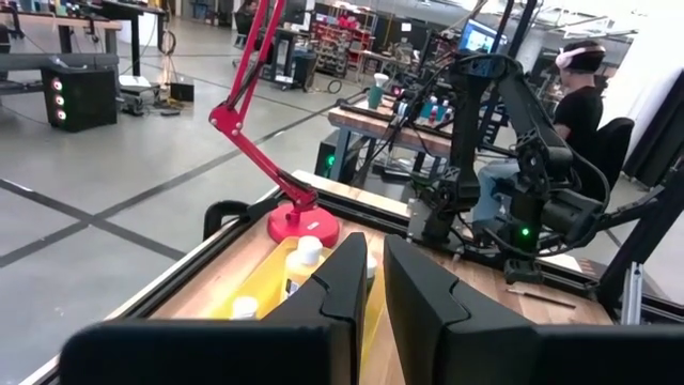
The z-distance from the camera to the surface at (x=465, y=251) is seventy-six centimetres.
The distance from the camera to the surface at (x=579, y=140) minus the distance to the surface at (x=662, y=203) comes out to one hundred nineteen centimetres.
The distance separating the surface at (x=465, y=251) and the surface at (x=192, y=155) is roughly two hundred sixty-six centimetres.
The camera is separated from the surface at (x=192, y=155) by two hundred eighty-nine centimetres.
